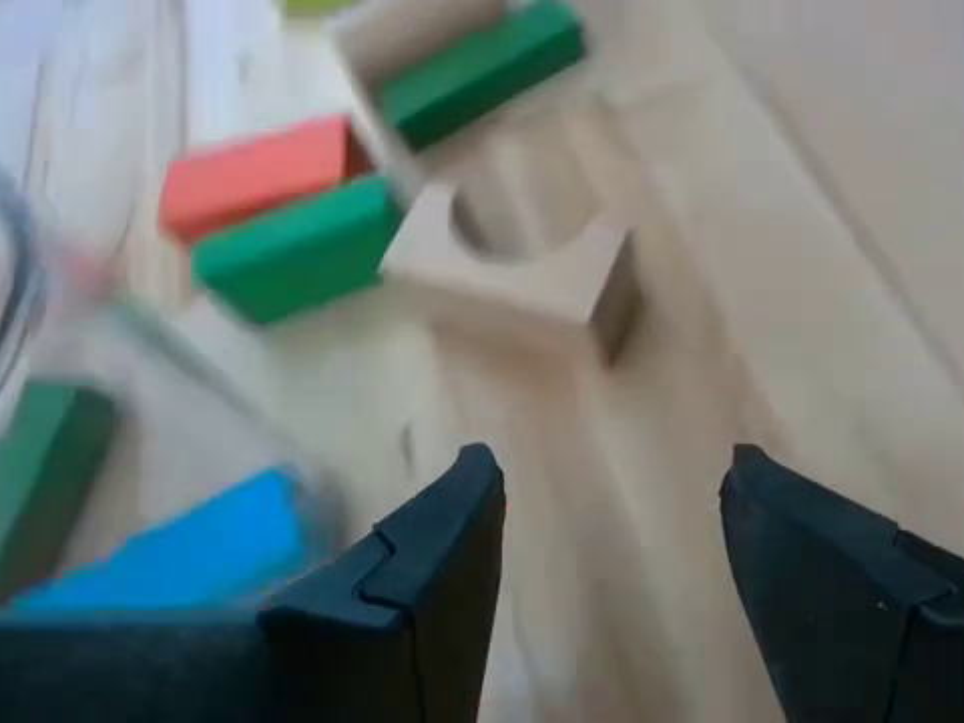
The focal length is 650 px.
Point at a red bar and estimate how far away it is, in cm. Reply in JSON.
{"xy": [258, 173], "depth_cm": 19.6}
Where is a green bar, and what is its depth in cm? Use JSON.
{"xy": [298, 250], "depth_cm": 18.4}
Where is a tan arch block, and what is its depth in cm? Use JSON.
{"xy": [515, 272], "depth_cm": 16.3}
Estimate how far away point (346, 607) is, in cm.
5.7
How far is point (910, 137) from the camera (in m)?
0.193
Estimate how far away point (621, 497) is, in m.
0.162
